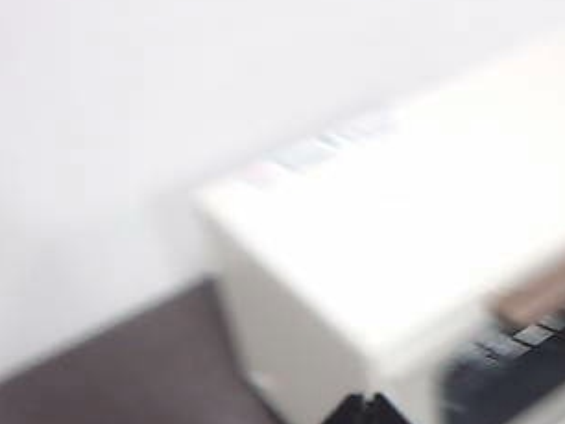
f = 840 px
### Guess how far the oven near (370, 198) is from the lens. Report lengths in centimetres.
about 53.4 centimetres

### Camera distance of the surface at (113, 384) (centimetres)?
about 73.5 centimetres

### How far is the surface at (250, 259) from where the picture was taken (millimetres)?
about 533 millimetres

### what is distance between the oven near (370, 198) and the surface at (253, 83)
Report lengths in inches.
about 11.1 inches

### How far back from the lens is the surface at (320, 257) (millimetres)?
about 495 millimetres

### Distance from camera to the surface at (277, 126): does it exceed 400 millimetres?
yep

